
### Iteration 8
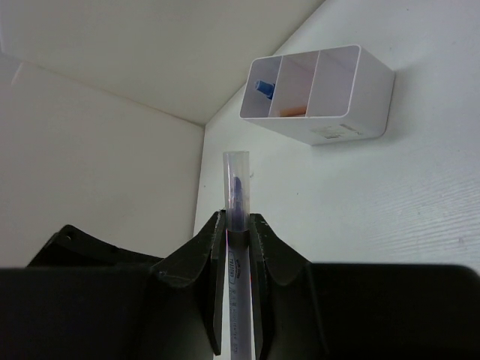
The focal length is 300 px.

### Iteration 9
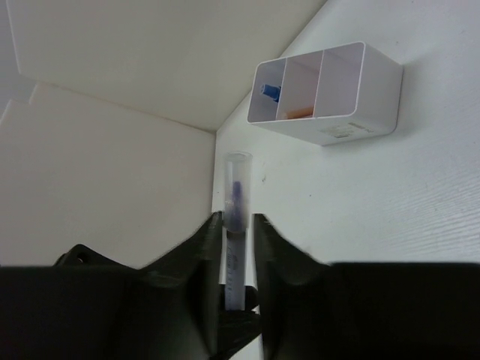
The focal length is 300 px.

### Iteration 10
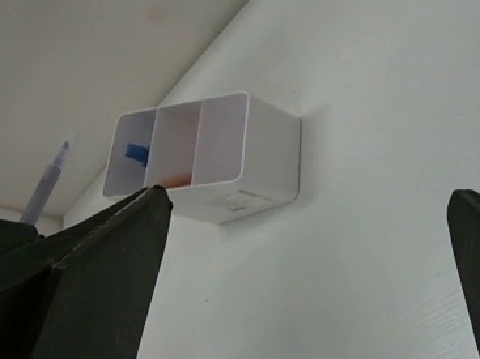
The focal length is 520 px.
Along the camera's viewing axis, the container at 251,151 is 47.5 centimeters out.
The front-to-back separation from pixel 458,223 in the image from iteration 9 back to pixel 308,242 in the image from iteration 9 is 18.1 centimeters.
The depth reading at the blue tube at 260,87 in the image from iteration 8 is 40.9 centimeters.
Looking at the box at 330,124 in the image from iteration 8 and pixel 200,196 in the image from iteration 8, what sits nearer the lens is the box at 330,124 in the image from iteration 8.
